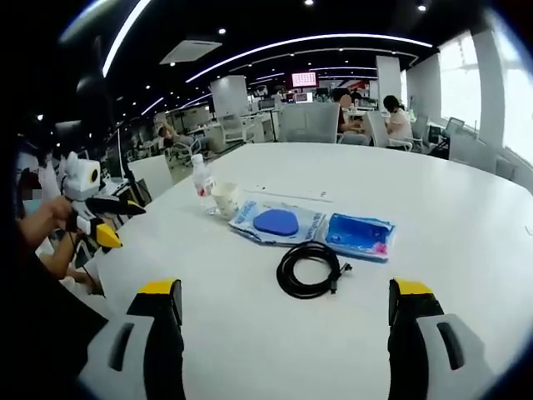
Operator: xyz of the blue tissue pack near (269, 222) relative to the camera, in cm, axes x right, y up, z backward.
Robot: -3.0, -4.8, -41.8
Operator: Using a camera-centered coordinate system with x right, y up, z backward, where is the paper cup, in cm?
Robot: -15.4, 2.4, -46.2
